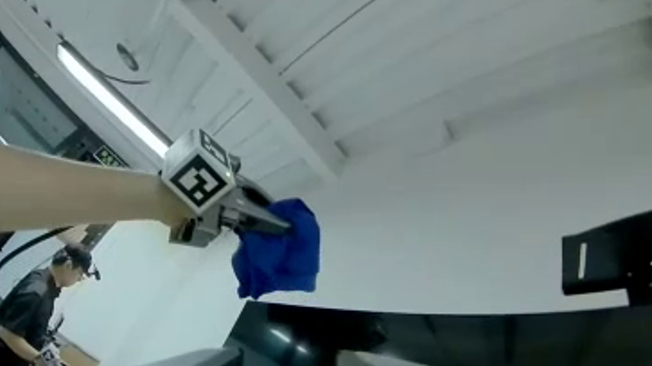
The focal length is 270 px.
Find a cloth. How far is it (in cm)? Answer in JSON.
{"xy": [277, 246], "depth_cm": 40.9}
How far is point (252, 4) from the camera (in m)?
1.157
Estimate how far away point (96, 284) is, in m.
2.032
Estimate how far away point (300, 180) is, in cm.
200.6
